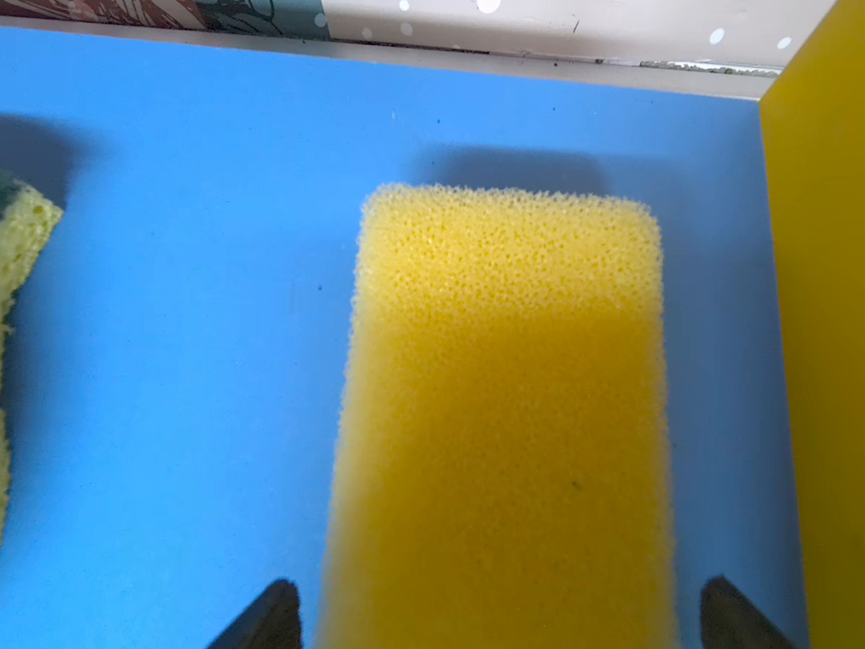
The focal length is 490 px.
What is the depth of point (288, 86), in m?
0.151
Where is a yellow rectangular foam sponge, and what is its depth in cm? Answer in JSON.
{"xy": [497, 634], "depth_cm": 9.2}
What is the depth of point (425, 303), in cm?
10.7
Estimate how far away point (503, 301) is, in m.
0.108
